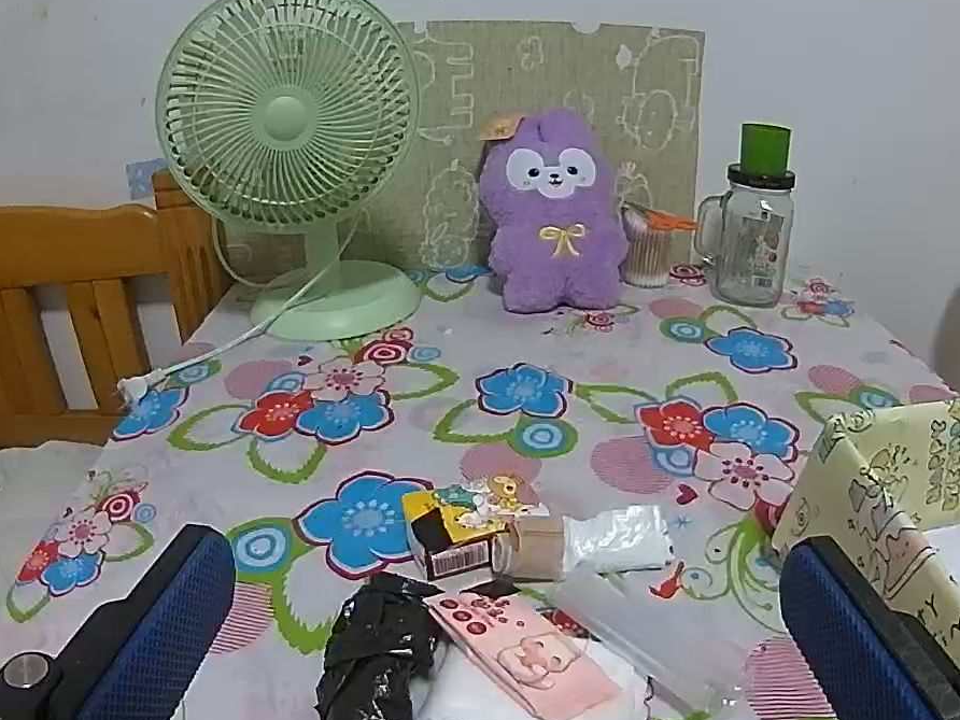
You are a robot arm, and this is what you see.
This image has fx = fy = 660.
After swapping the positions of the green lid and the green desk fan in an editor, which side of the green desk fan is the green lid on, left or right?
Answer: left
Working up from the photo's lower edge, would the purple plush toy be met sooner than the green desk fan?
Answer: yes
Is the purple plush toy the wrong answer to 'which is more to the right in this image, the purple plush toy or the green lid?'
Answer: yes
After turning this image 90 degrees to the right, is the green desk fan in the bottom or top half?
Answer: top
